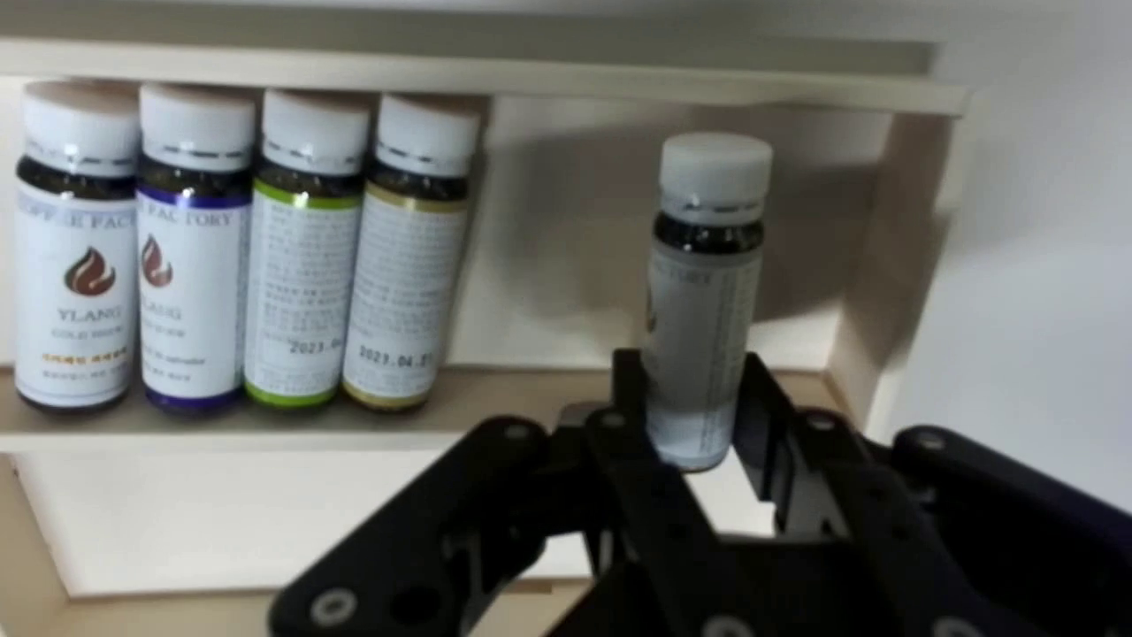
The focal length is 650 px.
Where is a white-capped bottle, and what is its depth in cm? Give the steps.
Pixel: (707, 293)
Edge pixels: (647, 296), (754, 307)
Size in pixels = √((754 − 647)² + (307 − 296)²) = 108 px
True size ≈ 2.4 cm
Distance from the camera = focal length × true size ÷ size in pixels = 650 × 2.4 ÷ 108 = 14.4 cm
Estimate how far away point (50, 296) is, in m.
0.152
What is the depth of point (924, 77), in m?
0.167
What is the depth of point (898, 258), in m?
0.162
